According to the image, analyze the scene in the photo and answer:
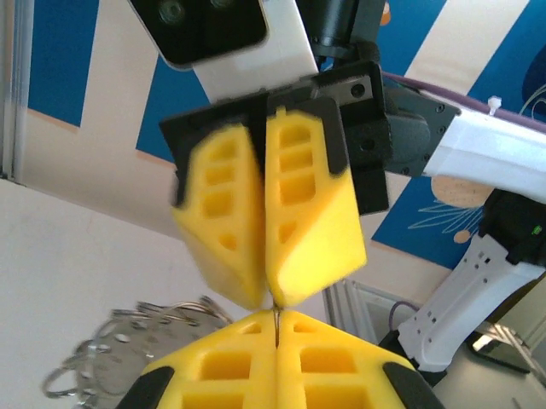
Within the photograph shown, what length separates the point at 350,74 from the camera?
14.2 cm

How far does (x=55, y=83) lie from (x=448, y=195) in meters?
0.809

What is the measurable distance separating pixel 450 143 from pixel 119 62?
1.894 feet

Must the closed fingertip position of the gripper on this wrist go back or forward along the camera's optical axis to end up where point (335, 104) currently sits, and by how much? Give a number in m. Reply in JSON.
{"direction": "forward", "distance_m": 0.021}

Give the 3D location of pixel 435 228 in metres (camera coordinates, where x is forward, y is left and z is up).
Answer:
(0.750, -0.364, -0.056)

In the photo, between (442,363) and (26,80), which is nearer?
(442,363)

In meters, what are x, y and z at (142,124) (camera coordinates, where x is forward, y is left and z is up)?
(0.650, 0.254, 0.154)

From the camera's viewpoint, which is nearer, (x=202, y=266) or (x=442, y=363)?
(x=202, y=266)

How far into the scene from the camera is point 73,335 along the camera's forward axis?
0.446 meters

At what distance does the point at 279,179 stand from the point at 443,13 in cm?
61.7

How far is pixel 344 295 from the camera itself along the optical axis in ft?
2.500

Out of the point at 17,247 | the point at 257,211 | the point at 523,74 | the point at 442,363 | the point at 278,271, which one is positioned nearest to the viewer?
the point at 278,271

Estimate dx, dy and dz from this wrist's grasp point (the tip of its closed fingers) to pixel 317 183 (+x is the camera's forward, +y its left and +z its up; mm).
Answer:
(1, -11, 41)

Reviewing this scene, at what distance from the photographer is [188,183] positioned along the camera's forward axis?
11.2 cm

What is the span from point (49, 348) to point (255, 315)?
460mm

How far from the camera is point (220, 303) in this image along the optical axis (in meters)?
0.596

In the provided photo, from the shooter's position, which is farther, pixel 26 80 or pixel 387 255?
pixel 387 255

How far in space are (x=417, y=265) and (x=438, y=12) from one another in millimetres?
532

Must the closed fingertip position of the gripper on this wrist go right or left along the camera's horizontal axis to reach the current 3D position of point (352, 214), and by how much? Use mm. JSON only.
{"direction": "right", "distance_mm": 21}

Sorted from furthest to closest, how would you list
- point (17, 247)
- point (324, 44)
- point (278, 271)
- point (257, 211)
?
point (17, 247) > point (324, 44) > point (257, 211) > point (278, 271)

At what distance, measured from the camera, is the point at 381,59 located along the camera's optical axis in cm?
58.9

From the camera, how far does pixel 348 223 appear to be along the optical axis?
0.095m

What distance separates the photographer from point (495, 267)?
1.276ft

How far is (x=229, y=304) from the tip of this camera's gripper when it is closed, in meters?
0.535

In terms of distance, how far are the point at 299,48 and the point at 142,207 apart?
67.1 cm

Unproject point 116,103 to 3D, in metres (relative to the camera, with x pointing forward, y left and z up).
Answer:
(0.631, 0.298, 0.191)

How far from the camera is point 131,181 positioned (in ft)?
2.320
